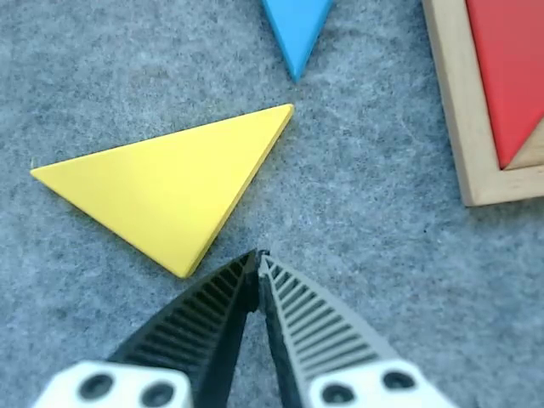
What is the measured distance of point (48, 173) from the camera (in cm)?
13.1

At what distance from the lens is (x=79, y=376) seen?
0.070 m

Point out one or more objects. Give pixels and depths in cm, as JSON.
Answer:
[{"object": "light blue triangle", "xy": [296, 26], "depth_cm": 12.3}, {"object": "yellow triangle", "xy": [170, 190], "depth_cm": 12.4}]

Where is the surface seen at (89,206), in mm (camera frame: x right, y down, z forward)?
(-60, 1, 127)

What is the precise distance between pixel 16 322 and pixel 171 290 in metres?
0.058

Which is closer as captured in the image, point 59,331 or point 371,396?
point 371,396

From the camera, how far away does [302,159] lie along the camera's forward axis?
0.424 feet

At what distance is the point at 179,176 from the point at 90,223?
39 millimetres

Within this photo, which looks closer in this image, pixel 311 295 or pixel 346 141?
pixel 311 295

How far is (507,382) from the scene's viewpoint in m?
0.119

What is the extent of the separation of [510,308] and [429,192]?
4.3 centimetres

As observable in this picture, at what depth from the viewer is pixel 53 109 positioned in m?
0.140

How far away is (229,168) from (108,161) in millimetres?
41

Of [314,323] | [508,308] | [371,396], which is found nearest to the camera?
[371,396]

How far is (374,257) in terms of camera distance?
0.410ft

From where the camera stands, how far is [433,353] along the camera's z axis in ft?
0.399

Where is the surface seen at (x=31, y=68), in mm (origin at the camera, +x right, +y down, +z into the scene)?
(-88, -50, 142)

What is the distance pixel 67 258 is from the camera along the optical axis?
0.136m
